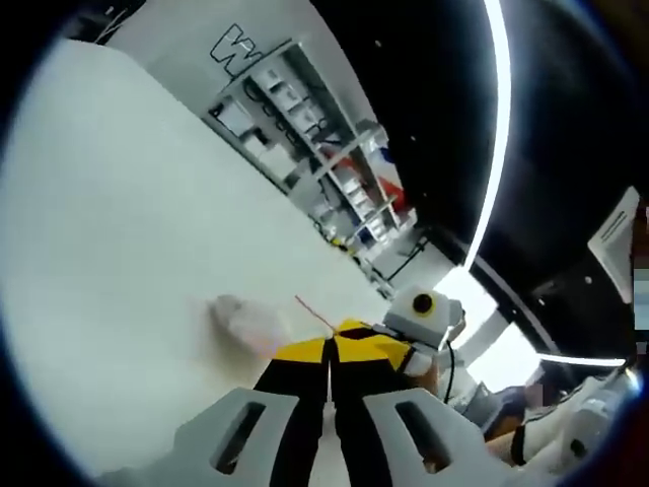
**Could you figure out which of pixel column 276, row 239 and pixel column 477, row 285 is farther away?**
Pixel column 477, row 285.

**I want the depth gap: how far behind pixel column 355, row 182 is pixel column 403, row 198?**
1.70 m.

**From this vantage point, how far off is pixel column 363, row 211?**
3.52 m.

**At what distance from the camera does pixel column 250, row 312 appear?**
0.21 m.

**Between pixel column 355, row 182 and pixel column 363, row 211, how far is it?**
0.60 m.

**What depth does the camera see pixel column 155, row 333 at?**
0.10 m.

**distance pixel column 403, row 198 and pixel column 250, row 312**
5.07 m.

